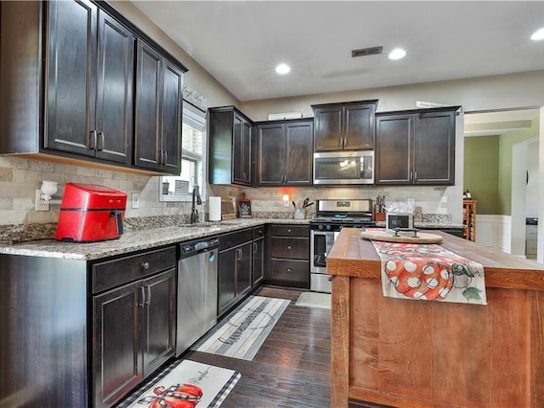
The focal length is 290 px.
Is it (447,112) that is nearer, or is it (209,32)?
(209,32)

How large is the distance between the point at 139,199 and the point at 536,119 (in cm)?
720

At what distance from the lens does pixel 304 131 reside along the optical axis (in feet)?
14.9

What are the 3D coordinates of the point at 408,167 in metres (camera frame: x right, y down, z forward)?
(1.91, -0.52, 4.18)

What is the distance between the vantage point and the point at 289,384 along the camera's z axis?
77.5 inches

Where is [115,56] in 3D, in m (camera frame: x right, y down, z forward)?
(-1.08, -1.02, 1.96)

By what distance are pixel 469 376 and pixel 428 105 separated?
3.88m

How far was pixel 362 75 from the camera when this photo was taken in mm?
4063

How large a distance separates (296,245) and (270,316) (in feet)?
4.24

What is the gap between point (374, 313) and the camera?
1.51 metres

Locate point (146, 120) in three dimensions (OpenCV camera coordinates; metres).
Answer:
(-1.01, -0.67, 2.27)

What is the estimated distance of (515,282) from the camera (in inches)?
50.8

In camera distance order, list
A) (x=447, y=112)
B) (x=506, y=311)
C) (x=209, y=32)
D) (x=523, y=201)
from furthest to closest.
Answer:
(x=523, y=201), (x=447, y=112), (x=209, y=32), (x=506, y=311)

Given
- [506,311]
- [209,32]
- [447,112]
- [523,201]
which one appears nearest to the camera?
[506,311]

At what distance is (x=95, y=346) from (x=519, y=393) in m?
2.01

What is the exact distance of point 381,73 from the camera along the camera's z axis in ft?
13.2

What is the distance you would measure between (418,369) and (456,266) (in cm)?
56

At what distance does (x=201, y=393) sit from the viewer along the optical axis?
1.83m

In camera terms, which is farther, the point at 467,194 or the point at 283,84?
the point at 467,194

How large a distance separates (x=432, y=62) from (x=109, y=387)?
4.55 m

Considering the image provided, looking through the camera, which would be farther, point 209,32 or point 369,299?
point 209,32

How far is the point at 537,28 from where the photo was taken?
9.94 feet

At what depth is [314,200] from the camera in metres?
4.77
